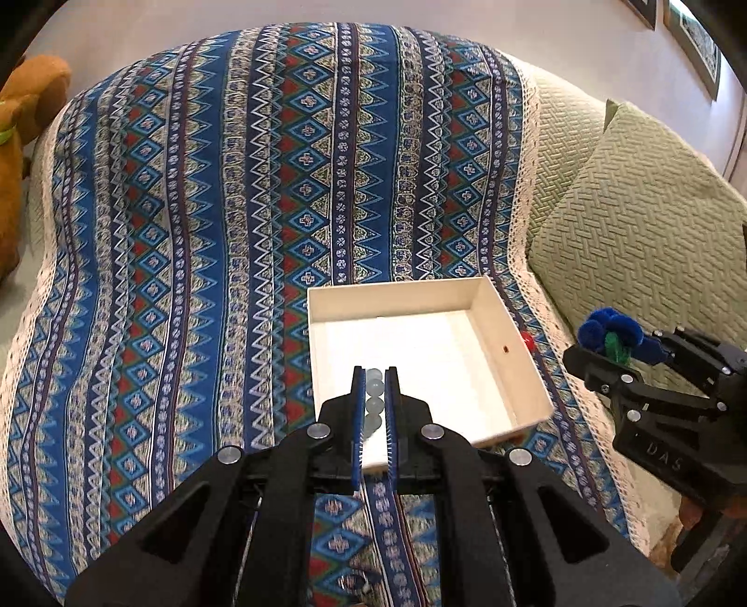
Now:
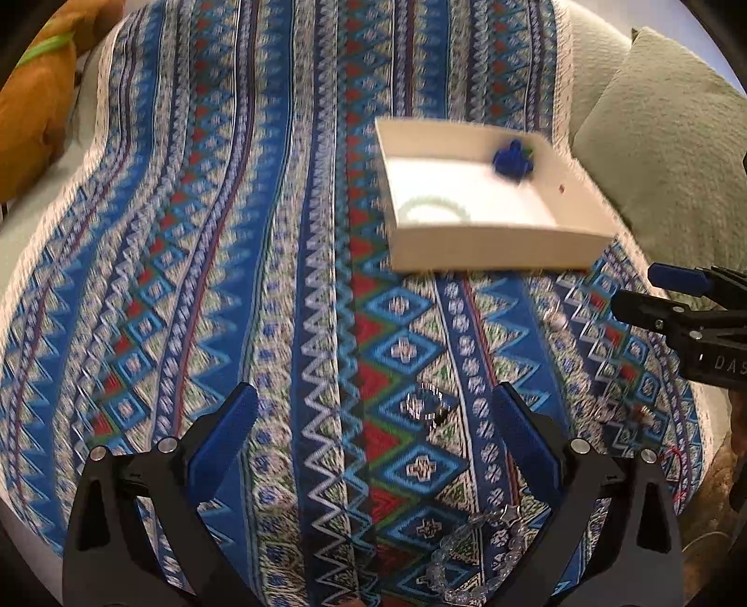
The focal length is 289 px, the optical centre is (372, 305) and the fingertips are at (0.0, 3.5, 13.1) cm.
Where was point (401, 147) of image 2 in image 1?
[338, 310]
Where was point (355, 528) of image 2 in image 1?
out of view
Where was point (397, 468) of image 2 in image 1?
out of view
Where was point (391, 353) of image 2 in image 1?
[328, 546]
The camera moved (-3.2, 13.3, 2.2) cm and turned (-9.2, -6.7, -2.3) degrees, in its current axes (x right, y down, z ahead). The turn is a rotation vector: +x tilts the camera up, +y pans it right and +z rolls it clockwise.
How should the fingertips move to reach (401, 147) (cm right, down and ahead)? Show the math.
In image 1: (338, 310)
Lens distortion: too large to triangulate
Estimated depth ≈ 28.9 cm
Right of the camera ≈ 3.3 cm
Down from the camera ≈ -17.8 cm
From the fingertips = (right, down, depth) - fingertips = (3.3, -17.8, 28.9) - (0.0, 3.5, 13.1) = (3.3, -21.3, 15.8) cm
Between the fingers? no
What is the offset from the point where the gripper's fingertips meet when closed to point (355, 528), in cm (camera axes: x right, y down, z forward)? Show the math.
In image 1: out of view, so can't triangulate
Estimated depth ≈ 12.0 cm
Right of the camera ≈ -0.9 cm
Down from the camera ≈ 11.9 cm
From the fingertips = (right, down, depth) - fingertips = (-0.9, 11.9, 12.0) - (0.0, 3.5, 13.1) = (-0.9, 8.4, -1.1) cm
Between the fingers? no
